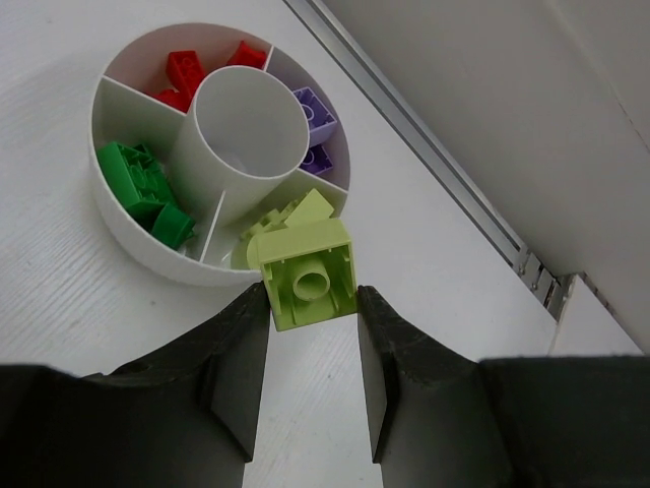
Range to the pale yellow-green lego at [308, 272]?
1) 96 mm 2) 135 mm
2

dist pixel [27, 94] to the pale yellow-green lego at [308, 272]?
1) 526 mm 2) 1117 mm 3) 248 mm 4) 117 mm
3

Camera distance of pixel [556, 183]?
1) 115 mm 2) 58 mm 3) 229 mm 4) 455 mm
4

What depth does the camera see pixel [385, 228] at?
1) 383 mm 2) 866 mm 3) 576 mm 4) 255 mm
1

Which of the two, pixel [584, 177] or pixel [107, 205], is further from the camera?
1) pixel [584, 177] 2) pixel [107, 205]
1

